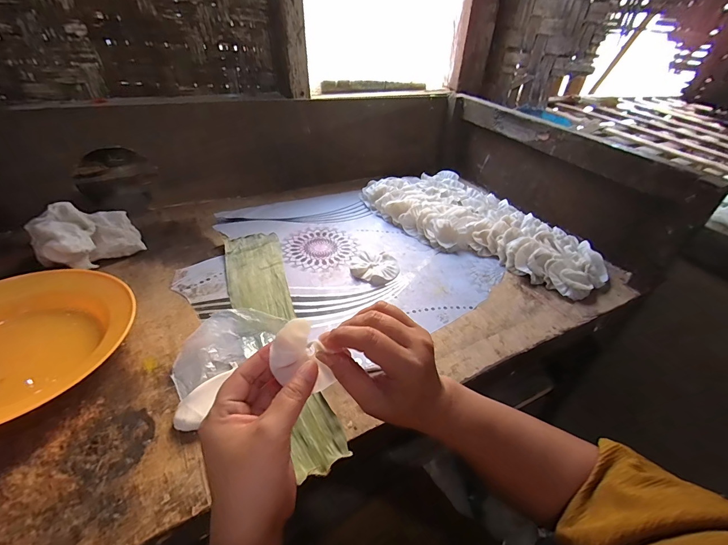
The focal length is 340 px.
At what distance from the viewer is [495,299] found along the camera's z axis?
1.648 feet

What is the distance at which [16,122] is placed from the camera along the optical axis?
520mm

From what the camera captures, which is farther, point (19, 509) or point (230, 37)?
point (230, 37)

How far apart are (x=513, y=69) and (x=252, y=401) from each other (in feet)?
3.16

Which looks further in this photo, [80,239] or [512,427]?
[80,239]

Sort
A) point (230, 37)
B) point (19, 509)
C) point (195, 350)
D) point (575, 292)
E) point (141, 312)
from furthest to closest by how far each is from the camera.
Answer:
point (230, 37) > point (575, 292) > point (141, 312) > point (195, 350) > point (19, 509)

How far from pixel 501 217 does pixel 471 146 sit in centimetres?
26.0

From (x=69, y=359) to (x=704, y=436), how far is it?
92.8 cm

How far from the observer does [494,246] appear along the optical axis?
22.69 inches

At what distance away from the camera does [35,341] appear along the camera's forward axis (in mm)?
393

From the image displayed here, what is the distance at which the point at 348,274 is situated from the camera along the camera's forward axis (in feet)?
1.73

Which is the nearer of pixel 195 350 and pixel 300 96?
pixel 195 350

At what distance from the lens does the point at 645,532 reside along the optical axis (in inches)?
8.79

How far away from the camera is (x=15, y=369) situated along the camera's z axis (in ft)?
1.21

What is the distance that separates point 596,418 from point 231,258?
29.58 inches

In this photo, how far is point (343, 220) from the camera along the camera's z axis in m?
0.65

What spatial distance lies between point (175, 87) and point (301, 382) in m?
0.73

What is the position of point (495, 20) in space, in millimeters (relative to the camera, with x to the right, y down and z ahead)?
(331, -639, 843)

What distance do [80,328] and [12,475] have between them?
0.536 ft

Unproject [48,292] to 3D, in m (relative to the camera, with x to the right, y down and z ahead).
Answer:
(-0.374, 0.023, 0.419)

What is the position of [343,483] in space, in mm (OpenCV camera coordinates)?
(-32, 332, 547)

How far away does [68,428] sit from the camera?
1.082ft

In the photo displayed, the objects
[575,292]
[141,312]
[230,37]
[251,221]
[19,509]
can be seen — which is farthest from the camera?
[230,37]
